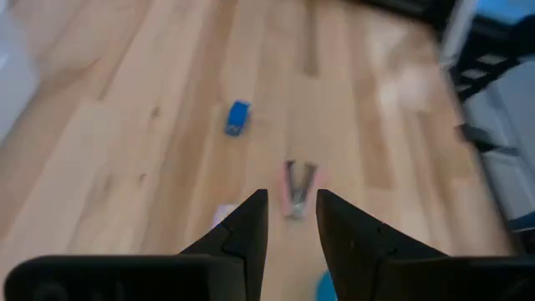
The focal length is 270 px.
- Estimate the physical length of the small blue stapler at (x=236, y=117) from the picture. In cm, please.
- ~4.0 cm.
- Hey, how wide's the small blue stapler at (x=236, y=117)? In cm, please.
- ~2.2 cm.
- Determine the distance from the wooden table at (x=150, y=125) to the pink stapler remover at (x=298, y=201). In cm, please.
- ~16.9 cm.
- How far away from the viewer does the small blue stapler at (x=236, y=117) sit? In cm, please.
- ~28.3 cm.
